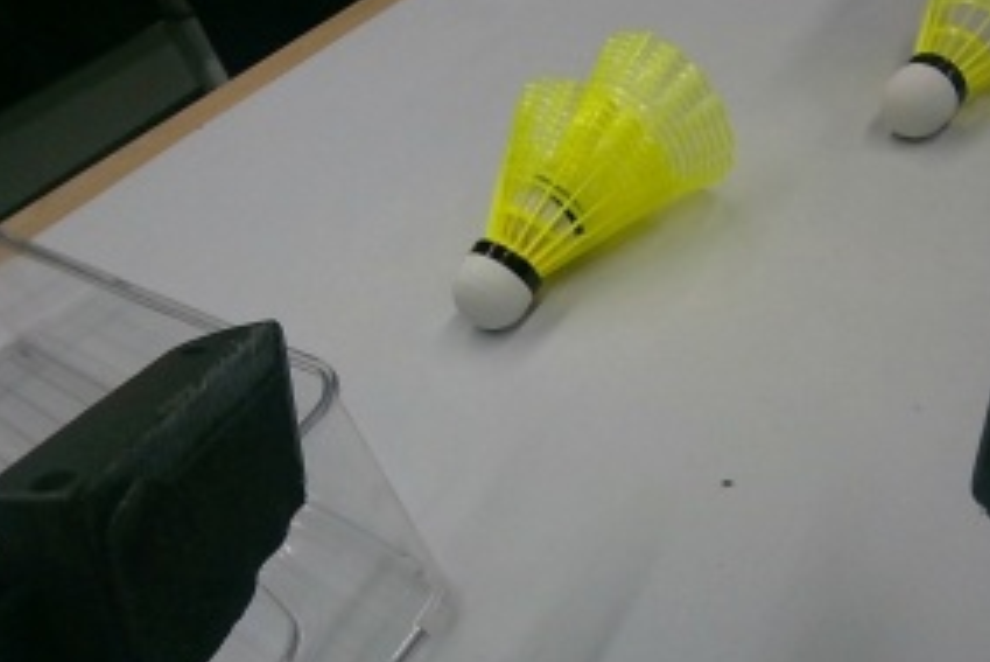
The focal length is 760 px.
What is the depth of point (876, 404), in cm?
20.6
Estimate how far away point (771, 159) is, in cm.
30.5
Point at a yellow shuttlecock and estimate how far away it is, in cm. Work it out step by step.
Location: (624, 134)
Edge pixels: (517, 101), (610, 233)
Apparent size = sqrt((610 - 517)^2 + (233 - 101)^2) = 161 px
Physical size: about 5.6 cm
Distance from the camera = focal length * physical size / apparent size = 760 * 5.6 / 161 = 26.4 cm
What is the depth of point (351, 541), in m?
0.154
